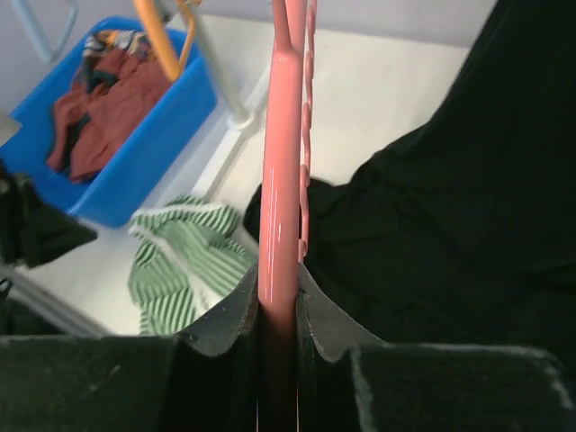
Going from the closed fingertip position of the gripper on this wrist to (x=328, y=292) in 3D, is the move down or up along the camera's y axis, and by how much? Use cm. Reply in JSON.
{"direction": "down", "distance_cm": 7.6}

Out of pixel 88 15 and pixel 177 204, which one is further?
pixel 88 15

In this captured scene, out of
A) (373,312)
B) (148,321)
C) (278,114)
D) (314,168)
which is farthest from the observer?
(314,168)

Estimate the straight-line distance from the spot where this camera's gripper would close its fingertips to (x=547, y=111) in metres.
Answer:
0.277

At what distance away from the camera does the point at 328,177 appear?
0.580 meters

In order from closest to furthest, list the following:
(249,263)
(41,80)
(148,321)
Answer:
(249,263) < (148,321) < (41,80)

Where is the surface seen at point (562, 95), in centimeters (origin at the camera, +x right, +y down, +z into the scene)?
(21.4, -9.6, 27.1)

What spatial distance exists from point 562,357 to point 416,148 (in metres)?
0.267

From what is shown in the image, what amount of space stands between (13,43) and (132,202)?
1.329 ft

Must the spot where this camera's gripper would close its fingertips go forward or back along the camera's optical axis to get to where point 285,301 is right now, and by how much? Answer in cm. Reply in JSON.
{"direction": "back", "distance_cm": 5.0}

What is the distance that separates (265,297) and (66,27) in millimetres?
890

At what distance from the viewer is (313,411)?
0.207 ft

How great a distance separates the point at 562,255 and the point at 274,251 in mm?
306

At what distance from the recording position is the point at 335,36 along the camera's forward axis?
2.356ft

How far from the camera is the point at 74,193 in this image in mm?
694

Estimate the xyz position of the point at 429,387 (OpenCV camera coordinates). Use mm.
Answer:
(13, 15, 31)

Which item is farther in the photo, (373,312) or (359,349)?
(373,312)

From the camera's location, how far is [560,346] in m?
0.358

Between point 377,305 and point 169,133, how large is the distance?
449 mm

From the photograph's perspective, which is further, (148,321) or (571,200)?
(148,321)

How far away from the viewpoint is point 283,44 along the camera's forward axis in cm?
11.7

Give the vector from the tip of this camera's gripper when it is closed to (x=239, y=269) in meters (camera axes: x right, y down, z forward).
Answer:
(-0.060, 0.047, 0.319)

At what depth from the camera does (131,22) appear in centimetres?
68.3

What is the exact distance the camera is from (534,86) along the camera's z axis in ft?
0.940

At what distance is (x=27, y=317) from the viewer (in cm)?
56.5

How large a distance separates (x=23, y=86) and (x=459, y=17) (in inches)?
33.33

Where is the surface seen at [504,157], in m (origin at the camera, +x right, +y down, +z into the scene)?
(0.216, -0.062, 0.349)
